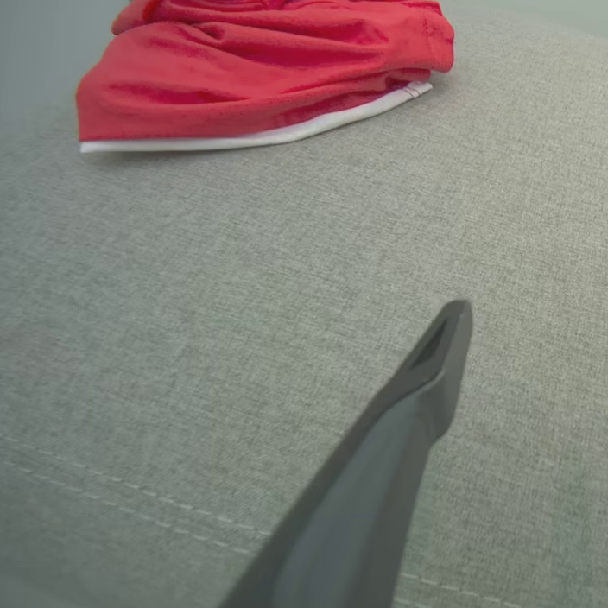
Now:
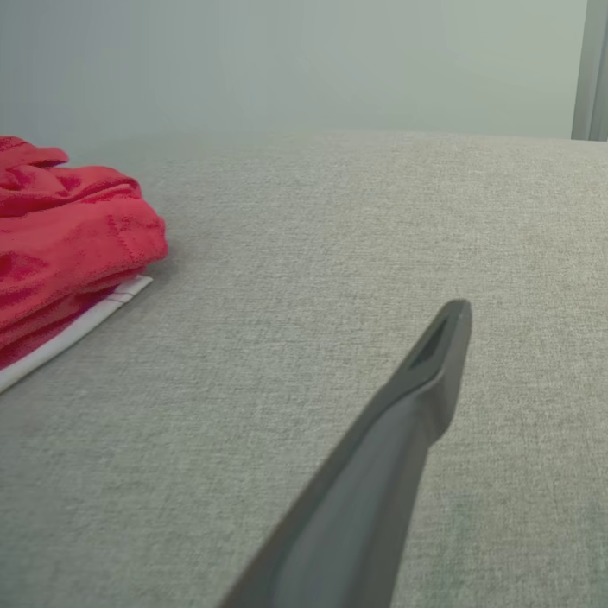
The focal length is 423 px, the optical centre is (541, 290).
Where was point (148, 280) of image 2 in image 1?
[429, 86]
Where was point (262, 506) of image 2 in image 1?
[533, 261]
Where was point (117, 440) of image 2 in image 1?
[421, 186]
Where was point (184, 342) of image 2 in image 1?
[463, 138]
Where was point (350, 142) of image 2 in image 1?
[566, 32]
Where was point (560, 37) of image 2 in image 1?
out of view
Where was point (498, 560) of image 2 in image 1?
out of view
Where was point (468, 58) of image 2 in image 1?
out of view
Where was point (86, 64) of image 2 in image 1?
out of view
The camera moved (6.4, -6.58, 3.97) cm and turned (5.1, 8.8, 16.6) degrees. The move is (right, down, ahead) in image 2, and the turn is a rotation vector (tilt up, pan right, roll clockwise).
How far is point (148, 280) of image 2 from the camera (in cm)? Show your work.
Same point in image 1: (429, 86)
Lens distortion: too large to triangulate
Depth by eye ~ 20.6 cm
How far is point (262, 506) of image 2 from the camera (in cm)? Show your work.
Same point in image 1: (533, 261)
Lens distortion: too large to triangulate
Depth by eye ~ 14.2 cm
